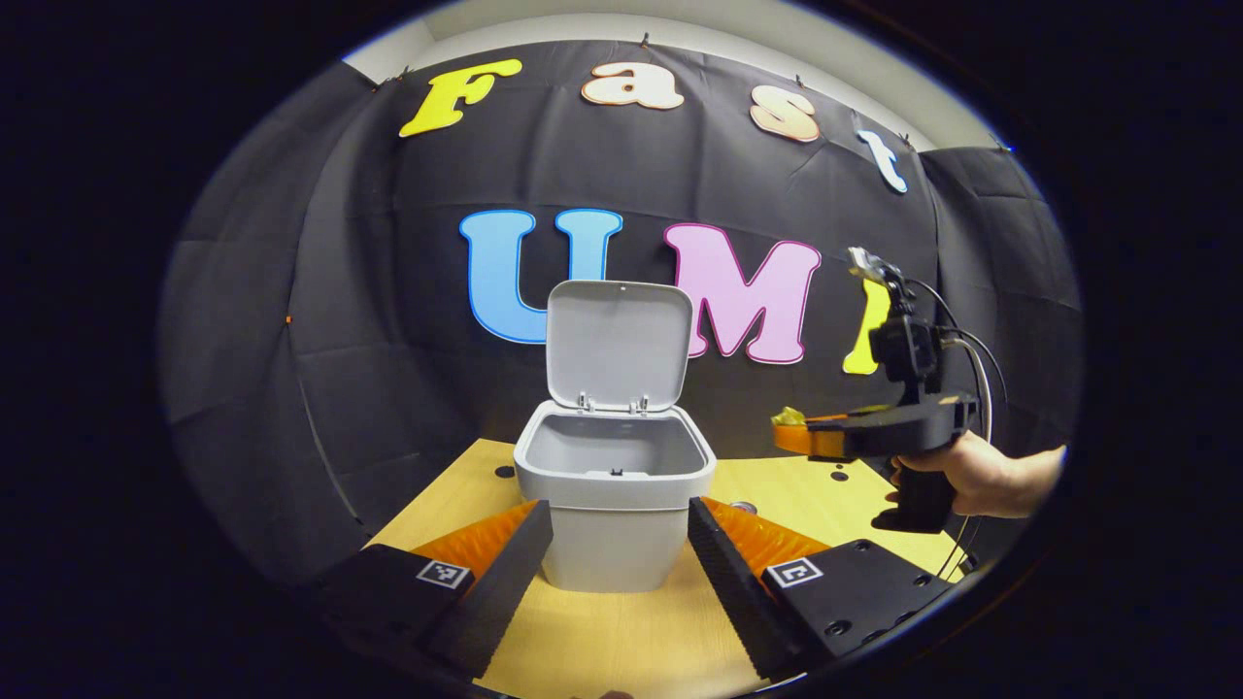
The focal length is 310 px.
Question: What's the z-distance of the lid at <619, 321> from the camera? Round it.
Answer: Maybe 41 cm.

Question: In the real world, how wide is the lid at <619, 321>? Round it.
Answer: It's about 20 cm across.

